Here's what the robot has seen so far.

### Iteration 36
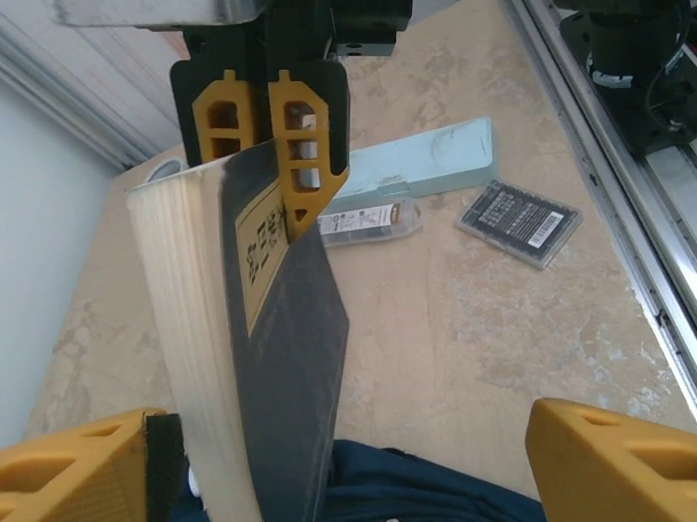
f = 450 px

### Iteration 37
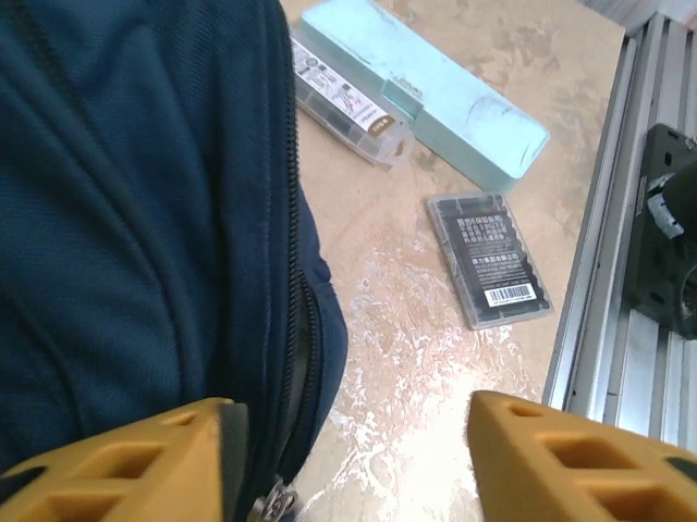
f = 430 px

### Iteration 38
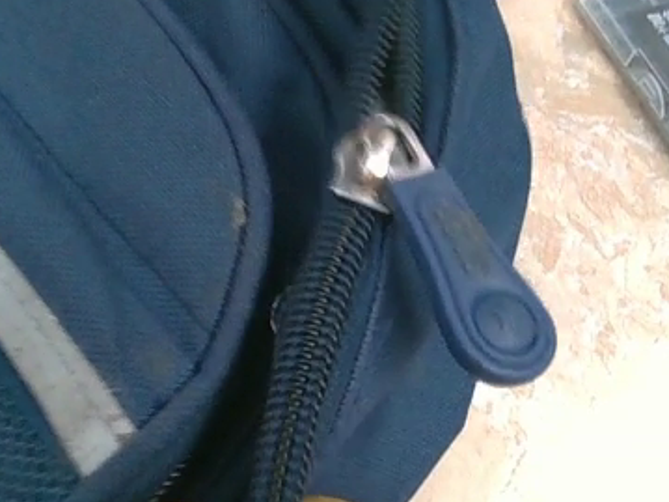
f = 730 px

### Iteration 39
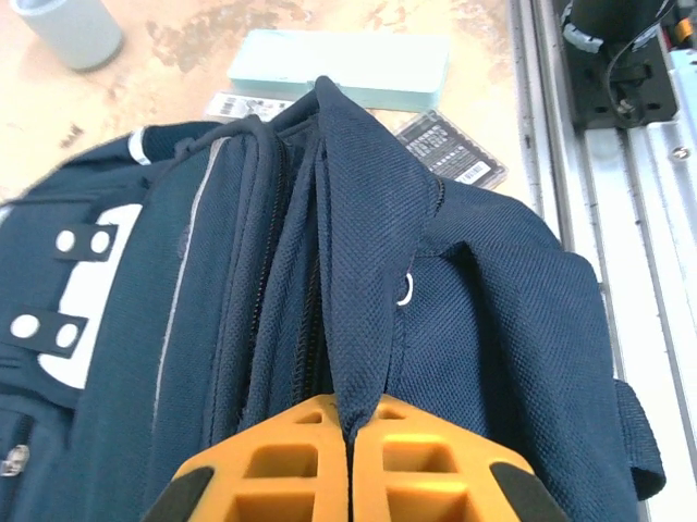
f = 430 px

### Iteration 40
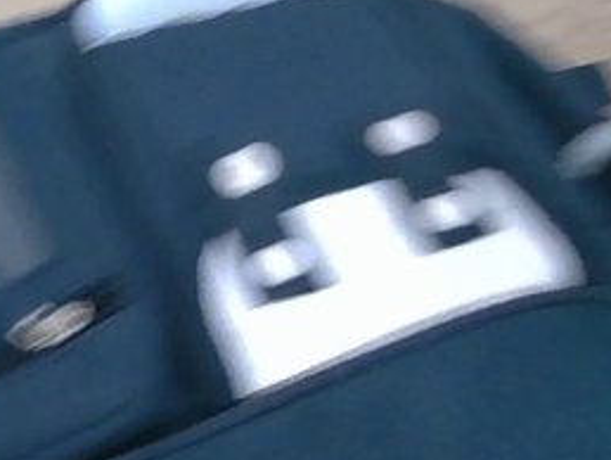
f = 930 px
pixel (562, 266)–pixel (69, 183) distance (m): 0.156
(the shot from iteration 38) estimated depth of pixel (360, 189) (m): 0.099
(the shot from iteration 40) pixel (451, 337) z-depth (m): 0.250
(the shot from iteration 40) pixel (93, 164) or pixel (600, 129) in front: pixel (93, 164)
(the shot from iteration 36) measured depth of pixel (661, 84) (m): 0.372
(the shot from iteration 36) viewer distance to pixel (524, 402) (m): 0.313
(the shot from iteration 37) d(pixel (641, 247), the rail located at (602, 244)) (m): 0.024
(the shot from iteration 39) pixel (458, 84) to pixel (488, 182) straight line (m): 0.110
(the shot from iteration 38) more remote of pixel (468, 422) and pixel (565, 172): pixel (565, 172)
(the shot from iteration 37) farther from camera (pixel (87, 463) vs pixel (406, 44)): pixel (406, 44)
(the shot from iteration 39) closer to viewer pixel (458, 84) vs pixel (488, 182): pixel (488, 182)
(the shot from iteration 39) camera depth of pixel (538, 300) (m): 0.102
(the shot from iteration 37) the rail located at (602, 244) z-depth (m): 0.312
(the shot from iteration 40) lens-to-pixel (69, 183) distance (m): 0.298
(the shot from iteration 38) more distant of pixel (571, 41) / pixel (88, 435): pixel (571, 41)
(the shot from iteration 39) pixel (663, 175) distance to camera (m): 0.300
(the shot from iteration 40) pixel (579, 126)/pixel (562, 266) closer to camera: pixel (562, 266)
